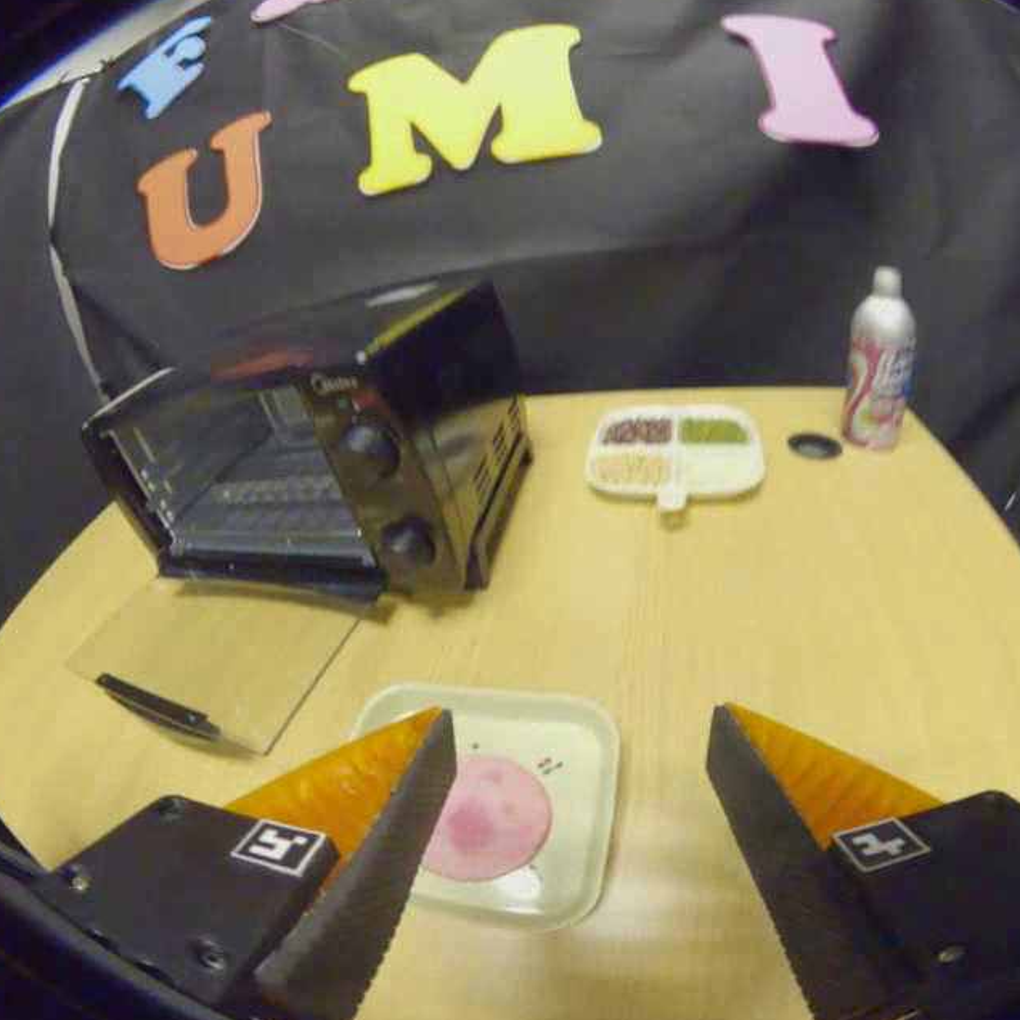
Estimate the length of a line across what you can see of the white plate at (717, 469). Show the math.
Physical span ≈ 16.1 cm
Edge pixels: (587, 458), (763, 458)
Span in pixels = 763 − 587 = 176 px
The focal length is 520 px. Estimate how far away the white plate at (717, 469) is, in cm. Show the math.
Distance = focal length × physical span / span in pixels = 520 × 16.1 / 176 = 47.6 cm
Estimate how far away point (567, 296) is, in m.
0.658
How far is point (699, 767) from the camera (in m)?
0.231
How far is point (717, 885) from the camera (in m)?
0.170
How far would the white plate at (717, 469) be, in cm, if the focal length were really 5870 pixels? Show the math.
Distance = focal length × physical span / span in pixels = 5870 × 16.1 / 176 = 537.0 cm
